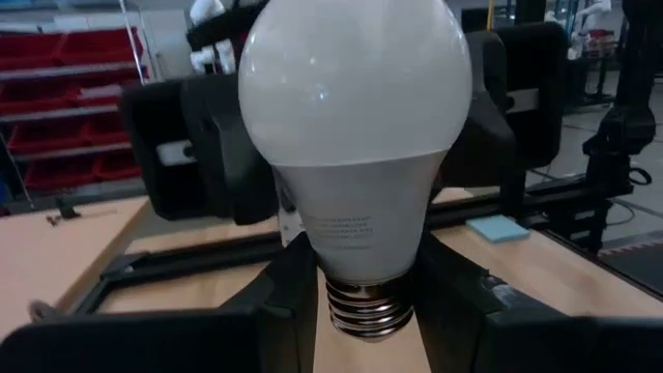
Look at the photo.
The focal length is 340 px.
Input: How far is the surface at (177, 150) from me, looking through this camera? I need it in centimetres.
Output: Roughly 15.7 cm from the viewpoint.
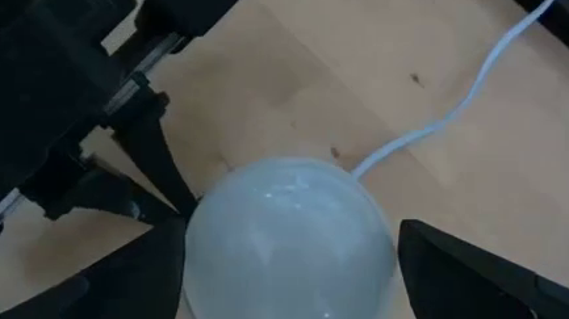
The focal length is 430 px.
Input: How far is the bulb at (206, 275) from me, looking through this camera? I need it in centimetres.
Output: Roughly 11.5 cm from the viewpoint.
